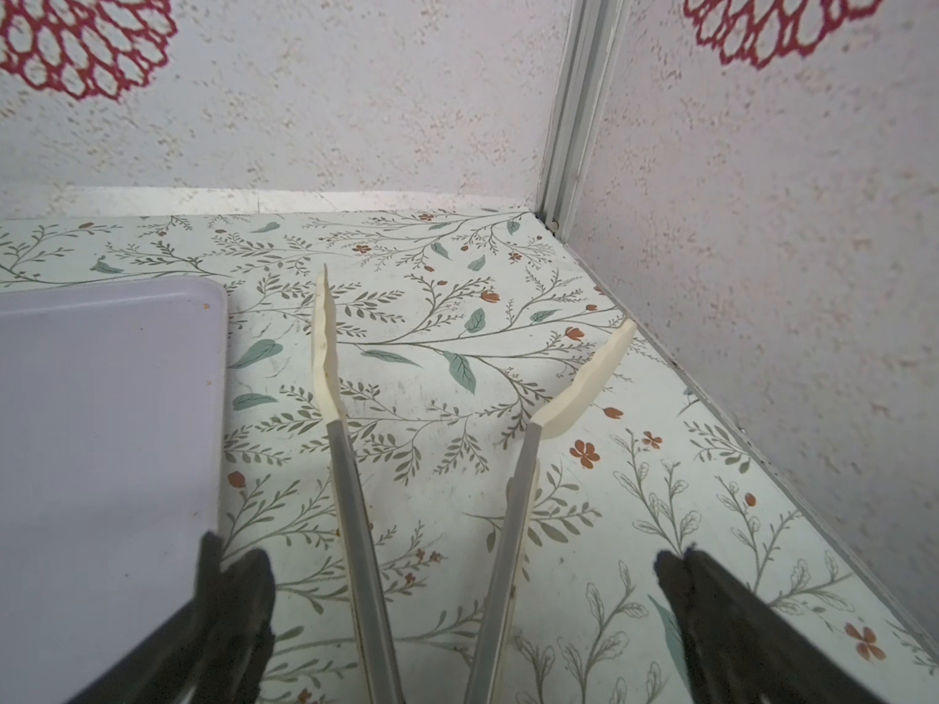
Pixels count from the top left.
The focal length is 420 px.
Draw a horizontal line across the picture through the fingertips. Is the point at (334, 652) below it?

Yep.

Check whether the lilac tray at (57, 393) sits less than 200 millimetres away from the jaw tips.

Nope.

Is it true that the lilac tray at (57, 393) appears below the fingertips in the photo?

Nope.

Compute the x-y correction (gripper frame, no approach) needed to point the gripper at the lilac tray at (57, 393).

Left: 223 millimetres, down: 36 millimetres.

